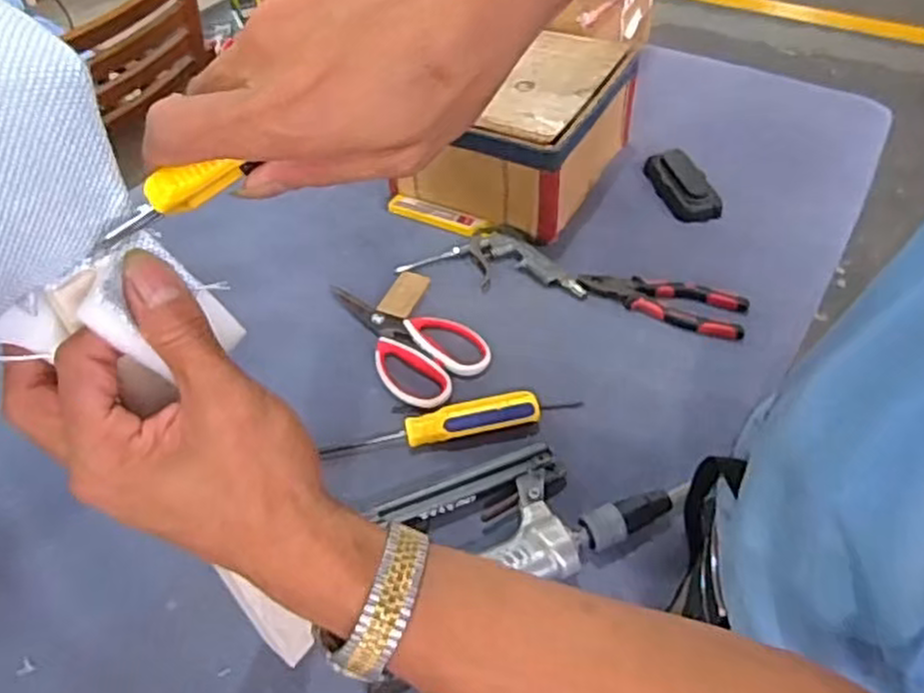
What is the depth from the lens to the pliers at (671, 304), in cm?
72.1
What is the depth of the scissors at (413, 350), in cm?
71.3
